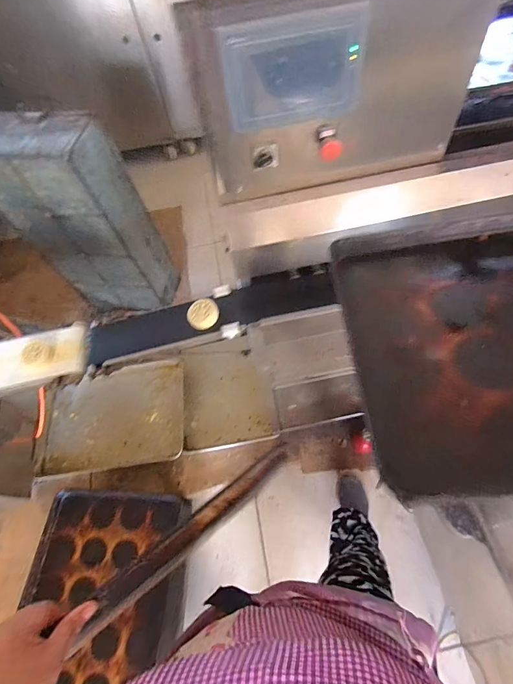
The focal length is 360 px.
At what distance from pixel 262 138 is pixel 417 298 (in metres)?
0.407

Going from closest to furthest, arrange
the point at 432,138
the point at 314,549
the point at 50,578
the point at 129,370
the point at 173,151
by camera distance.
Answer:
the point at 432,138 < the point at 50,578 < the point at 314,549 < the point at 129,370 < the point at 173,151

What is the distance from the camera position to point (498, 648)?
42.49 inches

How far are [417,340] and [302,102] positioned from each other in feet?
1.493

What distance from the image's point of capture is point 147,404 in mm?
1518

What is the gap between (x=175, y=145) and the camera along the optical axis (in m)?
2.304

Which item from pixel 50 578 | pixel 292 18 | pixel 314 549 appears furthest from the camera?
pixel 314 549

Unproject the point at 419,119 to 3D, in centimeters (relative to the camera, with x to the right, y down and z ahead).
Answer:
(32.0, -43.4, 66.6)

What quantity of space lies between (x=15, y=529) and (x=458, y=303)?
164.8 centimetres

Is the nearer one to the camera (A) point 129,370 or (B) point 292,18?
(B) point 292,18

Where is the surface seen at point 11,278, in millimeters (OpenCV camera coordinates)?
(-1315, -345, 1989)

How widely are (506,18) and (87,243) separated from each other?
1.434 m

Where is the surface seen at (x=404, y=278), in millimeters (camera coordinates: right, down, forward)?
(217, -93, 514)

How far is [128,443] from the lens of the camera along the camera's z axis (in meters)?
1.467

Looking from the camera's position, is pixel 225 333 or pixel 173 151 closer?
pixel 225 333

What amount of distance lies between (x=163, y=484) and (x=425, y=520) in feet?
2.980

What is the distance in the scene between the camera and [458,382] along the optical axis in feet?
1.301

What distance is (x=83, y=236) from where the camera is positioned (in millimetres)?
1315

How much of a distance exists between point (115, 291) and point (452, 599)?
64.78 inches

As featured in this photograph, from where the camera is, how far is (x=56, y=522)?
3.674 ft

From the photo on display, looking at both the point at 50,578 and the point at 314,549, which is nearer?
the point at 50,578

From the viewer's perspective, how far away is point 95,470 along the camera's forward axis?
1.443m

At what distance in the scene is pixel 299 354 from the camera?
3.021 ft
